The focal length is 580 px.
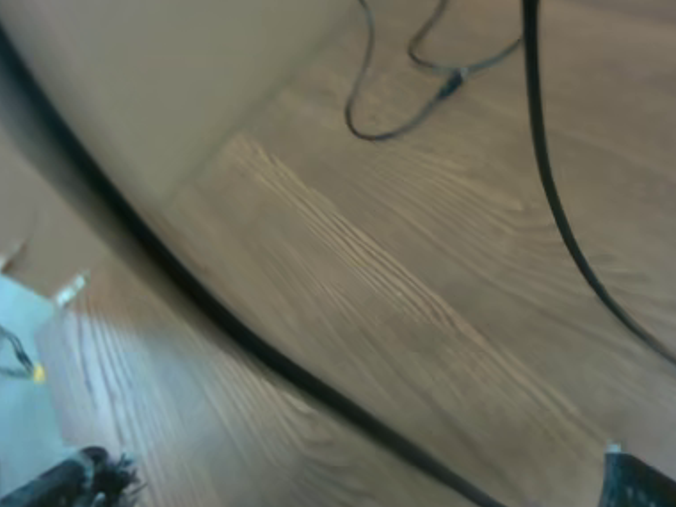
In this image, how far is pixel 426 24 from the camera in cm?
78.3

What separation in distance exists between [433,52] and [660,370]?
19.44 inches

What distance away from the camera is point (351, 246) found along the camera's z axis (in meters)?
0.633

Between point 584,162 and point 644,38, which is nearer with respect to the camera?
point 584,162

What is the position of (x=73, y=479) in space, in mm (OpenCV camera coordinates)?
(-35, 30, 78)

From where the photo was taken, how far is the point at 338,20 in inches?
34.73

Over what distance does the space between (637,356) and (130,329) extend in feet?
1.935

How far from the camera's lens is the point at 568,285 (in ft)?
1.581

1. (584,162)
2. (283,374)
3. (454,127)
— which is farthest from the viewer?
(454,127)

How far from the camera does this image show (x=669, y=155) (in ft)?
1.638

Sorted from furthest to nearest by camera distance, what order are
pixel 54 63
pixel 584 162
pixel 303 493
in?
pixel 54 63 → pixel 584 162 → pixel 303 493

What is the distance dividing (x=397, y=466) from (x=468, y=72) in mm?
464

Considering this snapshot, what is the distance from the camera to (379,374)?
1.738 feet

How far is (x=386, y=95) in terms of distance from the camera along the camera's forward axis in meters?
0.746

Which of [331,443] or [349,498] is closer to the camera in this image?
[349,498]

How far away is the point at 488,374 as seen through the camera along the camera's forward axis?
0.475 m

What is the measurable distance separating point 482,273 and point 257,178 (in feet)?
1.217

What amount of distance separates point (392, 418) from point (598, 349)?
18.2cm

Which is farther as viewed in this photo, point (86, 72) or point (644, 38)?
point (86, 72)

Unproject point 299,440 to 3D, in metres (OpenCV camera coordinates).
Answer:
(-0.035, 0.174, 0.536)

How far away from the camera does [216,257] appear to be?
740mm

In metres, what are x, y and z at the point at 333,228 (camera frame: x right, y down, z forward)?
(-0.004, -0.028, 0.662)

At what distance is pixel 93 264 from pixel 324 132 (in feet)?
1.288
